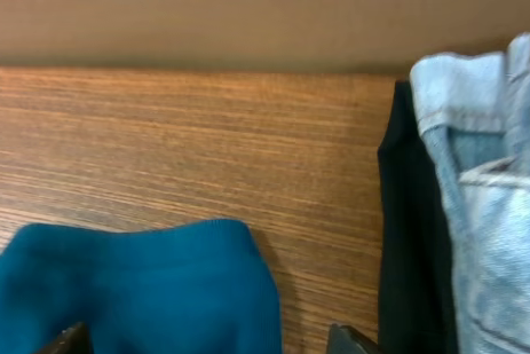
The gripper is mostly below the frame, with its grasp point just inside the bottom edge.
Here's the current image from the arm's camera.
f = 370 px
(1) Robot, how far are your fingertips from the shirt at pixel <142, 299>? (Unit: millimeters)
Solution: About 72 mm
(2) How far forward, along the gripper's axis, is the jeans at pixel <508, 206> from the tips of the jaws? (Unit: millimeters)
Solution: About 8 mm
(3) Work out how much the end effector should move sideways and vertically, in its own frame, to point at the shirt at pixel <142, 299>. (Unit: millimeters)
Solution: 33 mm to the left and 31 mm down
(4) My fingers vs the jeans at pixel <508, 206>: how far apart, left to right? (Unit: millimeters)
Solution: 69 mm to the right
